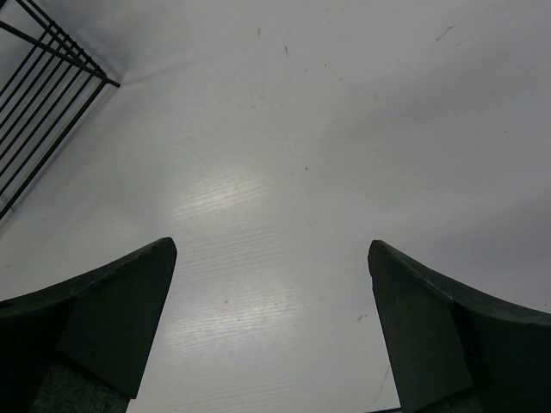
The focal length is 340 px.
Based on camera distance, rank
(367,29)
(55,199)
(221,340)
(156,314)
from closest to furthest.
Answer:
1. (156,314)
2. (367,29)
3. (221,340)
4. (55,199)

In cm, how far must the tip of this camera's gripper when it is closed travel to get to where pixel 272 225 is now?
19.4

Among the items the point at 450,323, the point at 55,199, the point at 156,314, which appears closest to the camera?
the point at 450,323

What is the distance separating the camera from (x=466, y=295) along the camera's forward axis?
8.3 centimetres

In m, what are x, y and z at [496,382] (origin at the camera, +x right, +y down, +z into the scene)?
(0.039, 0.032, 0.061)

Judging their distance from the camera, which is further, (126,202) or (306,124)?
(126,202)

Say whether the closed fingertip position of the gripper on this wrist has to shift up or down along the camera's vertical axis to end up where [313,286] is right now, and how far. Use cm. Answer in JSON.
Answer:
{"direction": "down", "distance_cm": 6.2}

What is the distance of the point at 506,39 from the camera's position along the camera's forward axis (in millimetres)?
302

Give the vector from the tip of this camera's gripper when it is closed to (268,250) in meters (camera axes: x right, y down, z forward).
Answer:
(-0.010, 0.028, 0.195)

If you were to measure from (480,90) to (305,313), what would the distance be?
0.267 m

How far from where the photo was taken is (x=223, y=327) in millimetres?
354

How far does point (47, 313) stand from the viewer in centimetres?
7.2

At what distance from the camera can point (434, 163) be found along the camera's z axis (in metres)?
0.314

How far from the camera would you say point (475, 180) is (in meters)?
0.308

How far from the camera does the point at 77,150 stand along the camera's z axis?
38.5cm

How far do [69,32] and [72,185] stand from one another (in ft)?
0.579

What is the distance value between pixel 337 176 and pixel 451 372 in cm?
26.6

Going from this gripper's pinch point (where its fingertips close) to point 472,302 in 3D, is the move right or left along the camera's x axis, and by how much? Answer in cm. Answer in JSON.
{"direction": "right", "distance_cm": 4.9}

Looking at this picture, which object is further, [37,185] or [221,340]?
[37,185]

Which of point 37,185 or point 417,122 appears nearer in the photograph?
point 417,122

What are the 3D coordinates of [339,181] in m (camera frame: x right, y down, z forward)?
(0.055, -0.023, 0.331)

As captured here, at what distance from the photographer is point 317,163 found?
0.334 meters

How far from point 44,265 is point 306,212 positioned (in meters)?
0.316

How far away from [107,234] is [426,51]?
0.382 metres

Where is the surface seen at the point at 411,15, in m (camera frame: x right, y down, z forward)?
(0.121, -0.180, 0.316)

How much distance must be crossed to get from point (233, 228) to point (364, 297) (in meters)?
0.147

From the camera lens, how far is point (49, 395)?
75 millimetres
